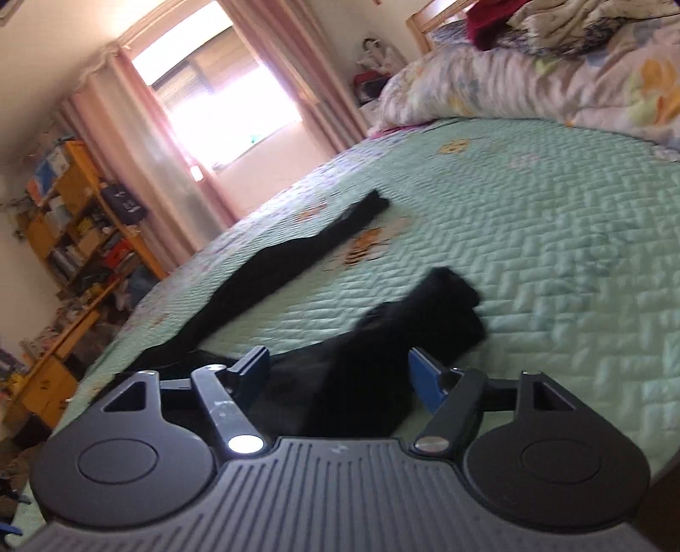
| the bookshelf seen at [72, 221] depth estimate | 1.88 metres |
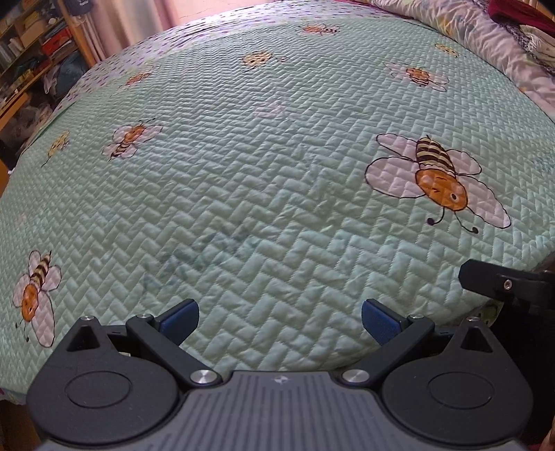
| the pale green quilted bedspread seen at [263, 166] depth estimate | 0.31 metres |
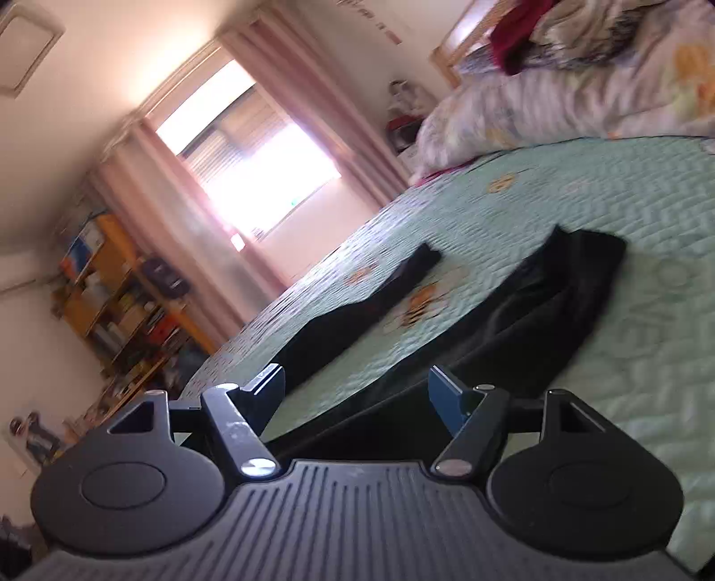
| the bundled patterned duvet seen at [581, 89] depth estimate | 0.32 metres |
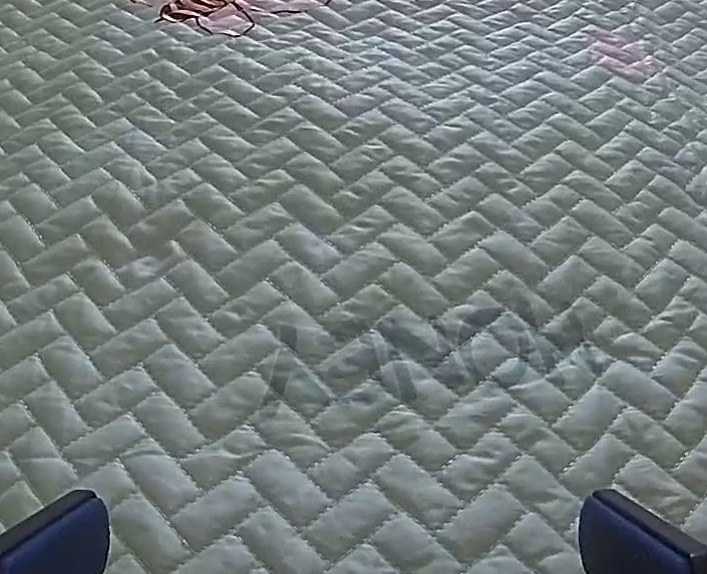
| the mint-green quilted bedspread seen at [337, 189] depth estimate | 0.34 metres |
